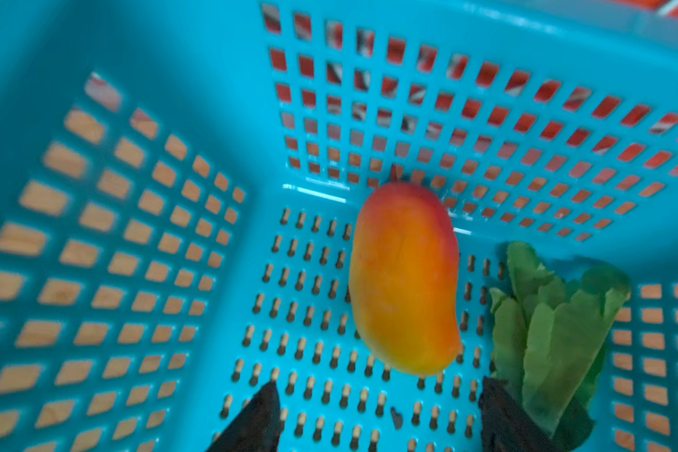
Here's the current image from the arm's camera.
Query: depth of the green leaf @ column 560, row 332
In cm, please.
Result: 14.4 cm
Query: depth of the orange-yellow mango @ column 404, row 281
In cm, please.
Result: 11.9 cm
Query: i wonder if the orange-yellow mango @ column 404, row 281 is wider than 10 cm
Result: No
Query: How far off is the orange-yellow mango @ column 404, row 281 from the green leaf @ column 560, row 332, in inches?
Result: 3.4 in
